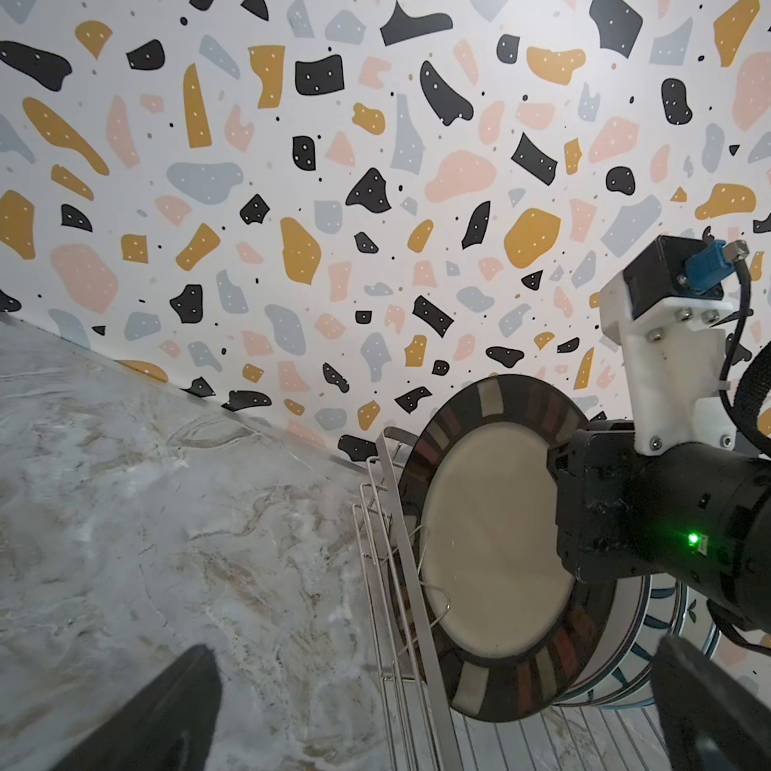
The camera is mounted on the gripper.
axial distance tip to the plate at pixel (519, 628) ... 14 cm
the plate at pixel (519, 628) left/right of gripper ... right
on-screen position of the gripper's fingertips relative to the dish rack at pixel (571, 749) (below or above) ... above
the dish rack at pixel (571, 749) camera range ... 41 cm
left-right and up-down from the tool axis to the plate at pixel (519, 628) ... right by 6 cm, down by 17 cm
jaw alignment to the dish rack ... right by 13 cm, down by 36 cm
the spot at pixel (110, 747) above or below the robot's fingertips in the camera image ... below
